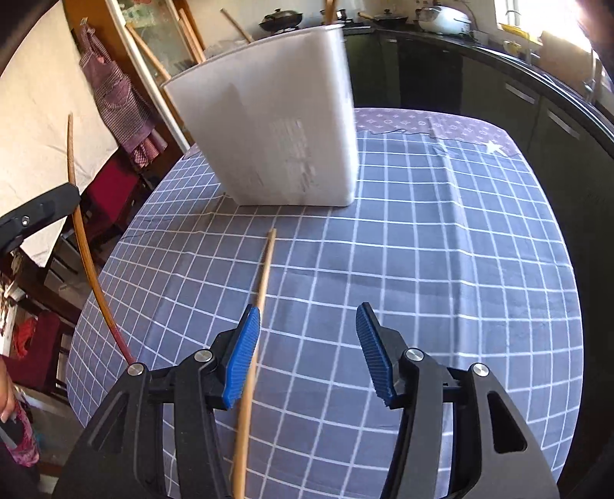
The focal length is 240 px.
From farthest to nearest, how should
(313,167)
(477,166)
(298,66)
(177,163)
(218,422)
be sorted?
1. (177,163)
2. (477,166)
3. (313,167)
4. (218,422)
5. (298,66)

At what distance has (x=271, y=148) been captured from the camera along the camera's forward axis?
17.5 cm

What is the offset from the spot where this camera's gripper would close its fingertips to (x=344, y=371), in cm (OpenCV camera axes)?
(2.5, 4.1, 1.2)

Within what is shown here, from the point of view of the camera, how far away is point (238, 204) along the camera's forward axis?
0.835 ft

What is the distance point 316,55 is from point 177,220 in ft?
0.845

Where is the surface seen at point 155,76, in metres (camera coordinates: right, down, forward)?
(-0.792, -0.933, 0.791)

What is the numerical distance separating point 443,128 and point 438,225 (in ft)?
0.642

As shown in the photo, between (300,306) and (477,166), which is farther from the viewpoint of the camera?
(477,166)

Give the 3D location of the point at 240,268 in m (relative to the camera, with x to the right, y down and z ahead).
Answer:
(-0.059, 0.014, 0.207)

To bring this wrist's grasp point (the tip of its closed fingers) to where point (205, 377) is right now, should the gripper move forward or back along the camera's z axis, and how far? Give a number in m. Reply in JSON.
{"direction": "back", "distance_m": 0.060}

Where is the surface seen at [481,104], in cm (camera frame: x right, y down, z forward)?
(65.3, -55.2, 55.8)

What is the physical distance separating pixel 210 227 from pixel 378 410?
23.7 cm

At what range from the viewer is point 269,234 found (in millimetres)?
222

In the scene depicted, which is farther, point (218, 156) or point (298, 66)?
point (218, 156)

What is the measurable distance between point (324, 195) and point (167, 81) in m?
0.173

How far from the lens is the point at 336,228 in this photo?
0.208 metres

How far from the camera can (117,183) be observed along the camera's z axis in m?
0.964

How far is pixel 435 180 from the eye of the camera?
0.697ft

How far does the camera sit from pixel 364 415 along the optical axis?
121mm

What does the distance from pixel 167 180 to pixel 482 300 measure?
0.467 meters

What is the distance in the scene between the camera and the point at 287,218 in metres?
0.227

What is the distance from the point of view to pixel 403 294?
6.30 inches

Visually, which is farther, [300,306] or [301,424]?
[300,306]

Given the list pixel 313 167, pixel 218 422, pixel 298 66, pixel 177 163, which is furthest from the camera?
pixel 177 163

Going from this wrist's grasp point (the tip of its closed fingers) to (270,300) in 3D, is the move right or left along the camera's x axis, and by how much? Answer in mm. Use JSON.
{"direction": "left", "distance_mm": 29}

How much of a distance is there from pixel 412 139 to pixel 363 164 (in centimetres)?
9.0

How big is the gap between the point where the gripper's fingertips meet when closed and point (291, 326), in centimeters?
4.3
